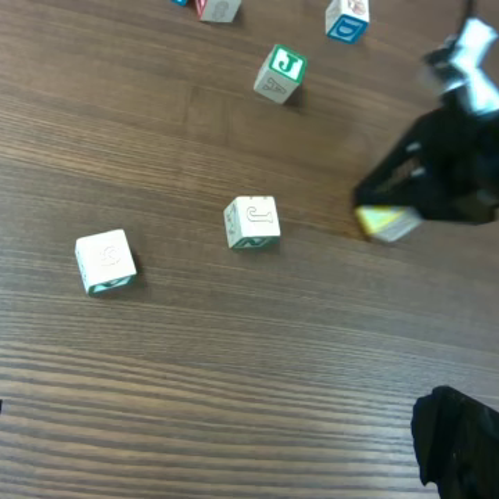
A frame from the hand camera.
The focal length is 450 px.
Left or right of the claw is the bird-marked cube at pixel x=280, y=78? Answer in JSON.
Answer:
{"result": "right"}
How far above or below the gripper's pointing line does the bird-marked cube at pixel x=280, y=78 sit in the in-hand camera in centimetres? Answer in JSON. Positive means up.
Answer:
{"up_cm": 3.7}
How far in front of the tool tip does the bird-marked cube at pixel x=280, y=78 sit along the tool axis, ignoring sideways offset in centimetres? Answer in JSON.
Answer:
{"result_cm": 32.0}
